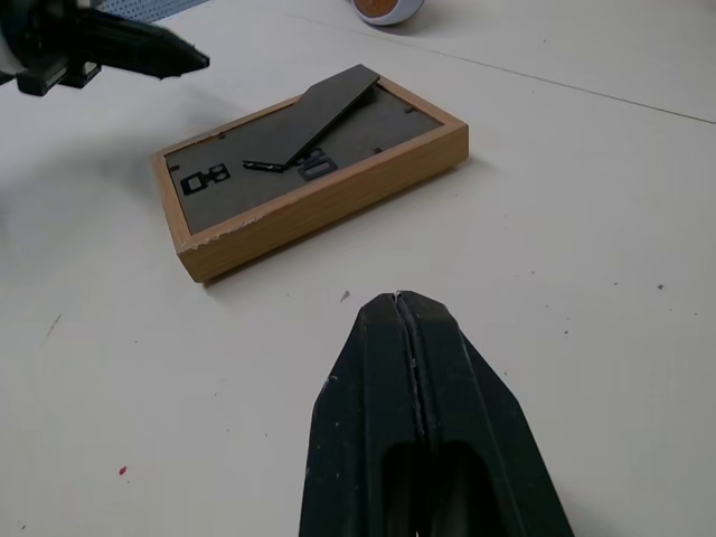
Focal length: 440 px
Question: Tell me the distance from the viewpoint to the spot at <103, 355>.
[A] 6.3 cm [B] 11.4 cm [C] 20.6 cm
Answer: [C]

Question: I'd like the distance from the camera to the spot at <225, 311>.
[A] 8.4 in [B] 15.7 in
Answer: [A]

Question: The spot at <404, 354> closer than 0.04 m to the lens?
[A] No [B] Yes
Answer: [A]

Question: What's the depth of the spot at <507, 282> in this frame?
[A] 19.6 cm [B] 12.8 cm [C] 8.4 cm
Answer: [A]

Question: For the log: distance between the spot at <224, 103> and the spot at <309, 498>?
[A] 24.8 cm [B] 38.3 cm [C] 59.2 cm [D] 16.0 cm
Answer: [B]

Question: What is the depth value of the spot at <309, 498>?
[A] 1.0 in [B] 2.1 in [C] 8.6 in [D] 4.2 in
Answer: [B]

